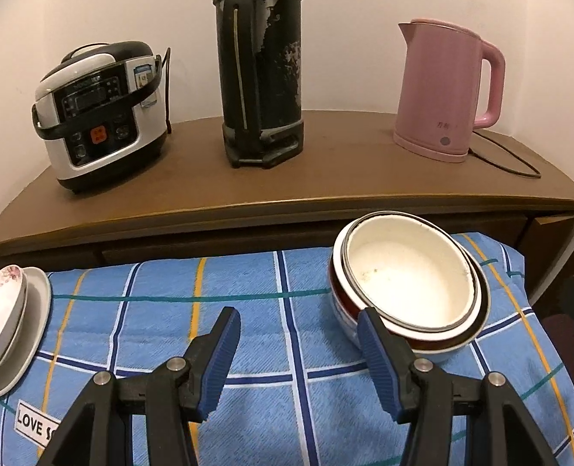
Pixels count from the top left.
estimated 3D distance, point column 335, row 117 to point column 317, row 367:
505 millimetres.
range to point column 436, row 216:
299 millimetres.
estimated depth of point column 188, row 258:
274 millimetres.
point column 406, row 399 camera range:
61 millimetres.
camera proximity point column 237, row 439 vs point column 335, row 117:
Point column 237, row 439.
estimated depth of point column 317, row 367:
178 millimetres.
